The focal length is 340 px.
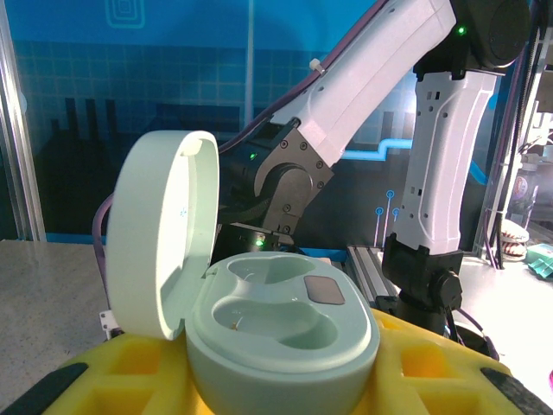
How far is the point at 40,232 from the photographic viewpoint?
2.537 feet

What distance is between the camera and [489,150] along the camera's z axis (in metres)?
0.683

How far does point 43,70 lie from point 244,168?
2.172ft

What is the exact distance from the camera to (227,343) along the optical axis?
0.066 m

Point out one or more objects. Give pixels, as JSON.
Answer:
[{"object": "open case", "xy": [285, 338]}]

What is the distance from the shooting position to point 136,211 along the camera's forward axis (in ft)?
0.207

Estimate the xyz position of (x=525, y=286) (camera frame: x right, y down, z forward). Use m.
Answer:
(0.459, 0.146, 0.613)

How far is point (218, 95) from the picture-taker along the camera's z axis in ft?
2.236

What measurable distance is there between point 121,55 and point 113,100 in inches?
3.57

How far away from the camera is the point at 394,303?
517mm

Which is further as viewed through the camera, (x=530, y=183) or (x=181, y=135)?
(x=530, y=183)

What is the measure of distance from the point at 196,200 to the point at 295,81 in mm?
611

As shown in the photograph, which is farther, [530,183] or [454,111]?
[530,183]

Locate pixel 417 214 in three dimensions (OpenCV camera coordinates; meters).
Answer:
(0.161, 0.009, 0.381)

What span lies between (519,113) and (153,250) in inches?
29.98

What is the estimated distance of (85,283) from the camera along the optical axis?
0.568 metres

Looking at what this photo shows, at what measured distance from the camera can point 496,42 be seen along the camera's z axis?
12.07 inches

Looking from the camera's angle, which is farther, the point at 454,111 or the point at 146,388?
the point at 454,111
